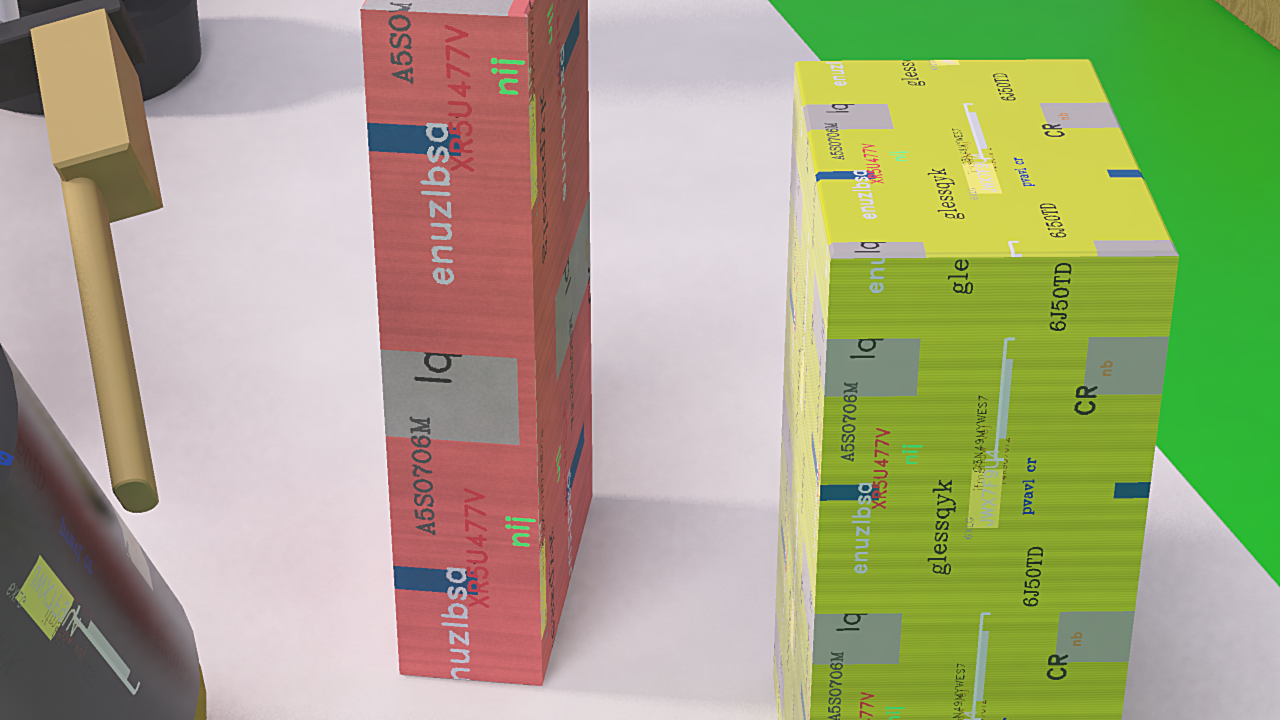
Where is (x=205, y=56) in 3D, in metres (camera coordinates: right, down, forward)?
(-0.175, -0.122, 0.988)

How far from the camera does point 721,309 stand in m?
0.803

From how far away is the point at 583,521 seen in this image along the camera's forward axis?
688mm

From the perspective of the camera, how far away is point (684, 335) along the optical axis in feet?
2.586

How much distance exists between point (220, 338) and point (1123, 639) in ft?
1.209

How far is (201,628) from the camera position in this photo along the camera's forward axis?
64.9 centimetres

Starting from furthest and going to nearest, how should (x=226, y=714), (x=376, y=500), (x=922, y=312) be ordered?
(x=376, y=500)
(x=226, y=714)
(x=922, y=312)

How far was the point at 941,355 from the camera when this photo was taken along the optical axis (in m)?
0.475

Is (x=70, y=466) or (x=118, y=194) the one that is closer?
(x=70, y=466)

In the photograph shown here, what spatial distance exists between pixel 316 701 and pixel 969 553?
0.200 m

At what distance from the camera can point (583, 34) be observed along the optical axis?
2.053ft

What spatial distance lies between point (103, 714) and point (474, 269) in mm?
135

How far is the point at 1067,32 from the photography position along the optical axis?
273.4 cm

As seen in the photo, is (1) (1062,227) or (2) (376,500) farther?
(2) (376,500)

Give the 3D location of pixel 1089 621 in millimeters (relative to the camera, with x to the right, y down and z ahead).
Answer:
(93, 54, 508)

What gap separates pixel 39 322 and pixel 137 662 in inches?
12.03

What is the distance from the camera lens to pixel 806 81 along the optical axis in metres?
0.536

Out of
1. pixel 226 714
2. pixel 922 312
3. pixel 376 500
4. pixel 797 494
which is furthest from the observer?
pixel 376 500

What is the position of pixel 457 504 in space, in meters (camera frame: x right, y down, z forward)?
(-0.045, 0.036, 0.602)

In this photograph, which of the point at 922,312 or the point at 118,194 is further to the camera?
the point at 118,194

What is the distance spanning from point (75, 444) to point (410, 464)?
173 millimetres

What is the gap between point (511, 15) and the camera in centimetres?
53.7

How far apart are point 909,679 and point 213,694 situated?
0.200 metres
